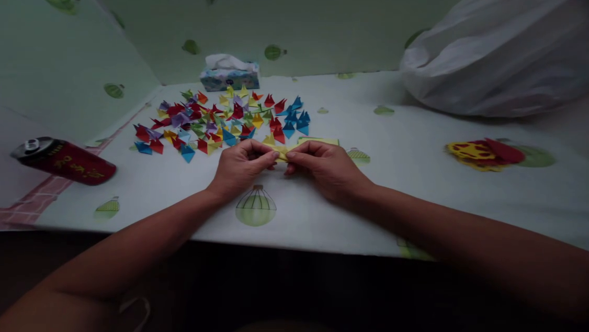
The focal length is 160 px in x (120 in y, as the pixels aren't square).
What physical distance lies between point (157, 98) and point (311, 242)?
67.3 cm

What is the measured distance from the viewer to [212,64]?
42.9 cm

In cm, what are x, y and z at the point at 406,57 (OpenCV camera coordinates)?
(20.2, -26.6, 34.6)

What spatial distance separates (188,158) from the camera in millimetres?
299

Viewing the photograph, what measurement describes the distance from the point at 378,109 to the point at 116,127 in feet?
2.229

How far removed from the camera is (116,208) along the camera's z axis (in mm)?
222

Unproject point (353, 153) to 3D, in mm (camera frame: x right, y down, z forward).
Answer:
(107, -32, 334)

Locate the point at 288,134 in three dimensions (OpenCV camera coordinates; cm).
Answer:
(-1.5, -9.2, 36.1)

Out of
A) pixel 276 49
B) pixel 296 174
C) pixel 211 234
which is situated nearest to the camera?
pixel 211 234

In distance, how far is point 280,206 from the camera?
0.254 metres

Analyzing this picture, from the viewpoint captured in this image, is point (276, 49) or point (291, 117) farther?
point (276, 49)

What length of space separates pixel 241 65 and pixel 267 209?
52.3 cm

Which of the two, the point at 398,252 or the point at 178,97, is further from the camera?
the point at 178,97

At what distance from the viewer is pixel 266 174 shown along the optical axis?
29.0 cm

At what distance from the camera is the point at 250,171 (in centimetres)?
21.2

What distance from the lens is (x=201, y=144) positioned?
0.318 metres

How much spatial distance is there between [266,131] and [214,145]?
0.124 m

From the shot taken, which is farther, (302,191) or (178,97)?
(178,97)

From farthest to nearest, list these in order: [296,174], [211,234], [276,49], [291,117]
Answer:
1. [276,49]
2. [291,117]
3. [296,174]
4. [211,234]

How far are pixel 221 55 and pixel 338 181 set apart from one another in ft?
1.817

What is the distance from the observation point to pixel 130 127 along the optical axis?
0.356 m

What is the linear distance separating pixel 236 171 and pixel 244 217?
0.325 ft

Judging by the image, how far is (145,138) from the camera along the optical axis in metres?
0.315
